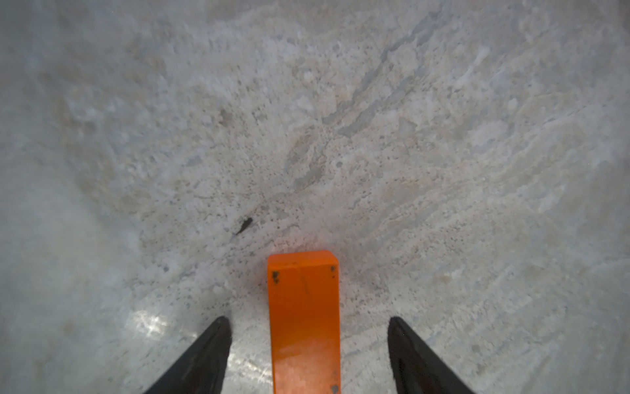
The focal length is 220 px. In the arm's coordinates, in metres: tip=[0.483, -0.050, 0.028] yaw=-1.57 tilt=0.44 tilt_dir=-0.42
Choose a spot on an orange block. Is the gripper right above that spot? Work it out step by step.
Orange block: at (304, 321)
Where the gripper would land: (310, 325)
Gap right in the image ~ -0.004 m
Gap up in the image ~ 0.005 m
Image right, in the arm's axes = (cos(yaw), sin(yaw)) = (cos(-1.57), sin(-1.57)) = (0.001, -1.000)
Image up, in the arm's axes = (-sin(yaw), cos(yaw)) = (1.000, 0.001)
Move = gap right * image right + gap up * image up = -0.004 * (0.001, -1.000) + 0.005 * (1.000, 0.001) = (0.005, 0.004) m
Target = tip + move = (0.483, -0.050) + (0.005, 0.004) = (0.488, -0.046) m
Length of the move = sqrt(0.005**2 + 0.004**2) = 0.006 m
Lined up (within 0.02 m)? 0.006 < 0.02, so yes
